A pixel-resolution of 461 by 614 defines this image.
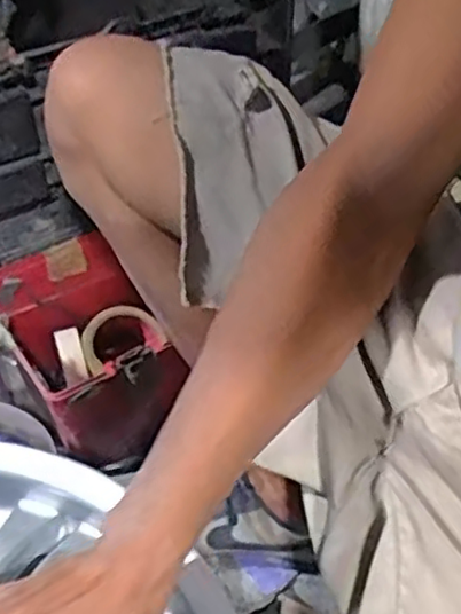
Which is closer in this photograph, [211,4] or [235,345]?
[235,345]

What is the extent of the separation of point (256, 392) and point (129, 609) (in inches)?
4.97

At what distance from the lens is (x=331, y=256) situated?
1.257ft

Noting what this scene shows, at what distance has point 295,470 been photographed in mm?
520

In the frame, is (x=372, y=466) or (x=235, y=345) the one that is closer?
(x=235, y=345)

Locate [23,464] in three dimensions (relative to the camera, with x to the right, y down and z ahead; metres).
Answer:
(-0.144, 0.110, 0.516)

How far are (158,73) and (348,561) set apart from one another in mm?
346

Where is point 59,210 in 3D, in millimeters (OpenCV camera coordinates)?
(-183, -103, 803)

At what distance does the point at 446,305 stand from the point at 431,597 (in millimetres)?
160

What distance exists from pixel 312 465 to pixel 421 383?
5.27 inches

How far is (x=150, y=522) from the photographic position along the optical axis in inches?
14.87

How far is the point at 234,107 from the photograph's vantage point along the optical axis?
50.0cm

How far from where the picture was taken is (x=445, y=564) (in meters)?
0.390

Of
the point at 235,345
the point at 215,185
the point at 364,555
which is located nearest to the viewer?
the point at 235,345

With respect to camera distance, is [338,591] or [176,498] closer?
[176,498]

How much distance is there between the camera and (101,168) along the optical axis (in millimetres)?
524

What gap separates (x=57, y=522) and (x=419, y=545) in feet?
0.812

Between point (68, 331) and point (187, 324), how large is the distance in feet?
0.920

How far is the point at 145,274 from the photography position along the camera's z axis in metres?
0.579

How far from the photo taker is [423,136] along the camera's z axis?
33.4cm

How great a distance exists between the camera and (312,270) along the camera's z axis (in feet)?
1.252

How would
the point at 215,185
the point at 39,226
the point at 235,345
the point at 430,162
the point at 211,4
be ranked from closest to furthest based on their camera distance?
the point at 430,162, the point at 235,345, the point at 215,185, the point at 39,226, the point at 211,4

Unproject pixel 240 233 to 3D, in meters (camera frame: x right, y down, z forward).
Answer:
(0.007, -0.052, 0.528)
